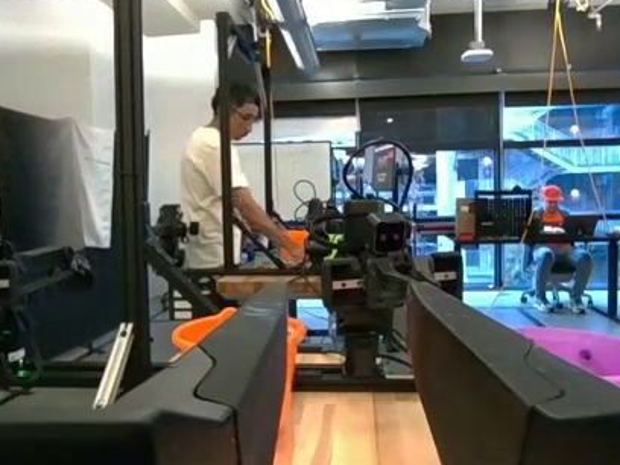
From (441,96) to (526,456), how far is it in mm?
4763

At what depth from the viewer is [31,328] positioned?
0.851 metres

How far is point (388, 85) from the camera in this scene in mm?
4497

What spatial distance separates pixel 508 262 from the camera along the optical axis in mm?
4574

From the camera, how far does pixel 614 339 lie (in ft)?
1.784

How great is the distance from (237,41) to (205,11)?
190.3 cm

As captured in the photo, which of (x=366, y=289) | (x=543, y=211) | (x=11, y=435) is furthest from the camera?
(x=543, y=211)

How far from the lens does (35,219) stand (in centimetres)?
326.0

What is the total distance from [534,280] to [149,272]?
173.32 inches

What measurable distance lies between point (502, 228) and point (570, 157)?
3.298 feet

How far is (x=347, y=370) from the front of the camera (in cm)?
78.5

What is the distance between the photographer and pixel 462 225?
4.201 m

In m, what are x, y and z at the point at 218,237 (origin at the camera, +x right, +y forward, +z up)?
(-0.397, 2.146, -0.022)

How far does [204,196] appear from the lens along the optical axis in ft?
6.996

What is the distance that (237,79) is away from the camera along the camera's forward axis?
81.24 inches

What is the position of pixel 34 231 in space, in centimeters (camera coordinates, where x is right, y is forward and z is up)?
(-181.5, 324.5, 0.5)

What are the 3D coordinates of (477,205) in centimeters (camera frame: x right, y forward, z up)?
(143.5, 421.3, 22.8)

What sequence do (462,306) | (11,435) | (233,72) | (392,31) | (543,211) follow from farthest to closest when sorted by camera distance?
1. (543,211)
2. (392,31)
3. (233,72)
4. (462,306)
5. (11,435)

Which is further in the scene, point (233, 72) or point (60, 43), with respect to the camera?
point (60, 43)

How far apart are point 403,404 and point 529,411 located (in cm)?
69.1

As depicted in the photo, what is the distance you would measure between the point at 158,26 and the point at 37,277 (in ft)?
10.677

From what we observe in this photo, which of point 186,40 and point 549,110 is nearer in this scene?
point 186,40

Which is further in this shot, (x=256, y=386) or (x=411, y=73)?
(x=411, y=73)
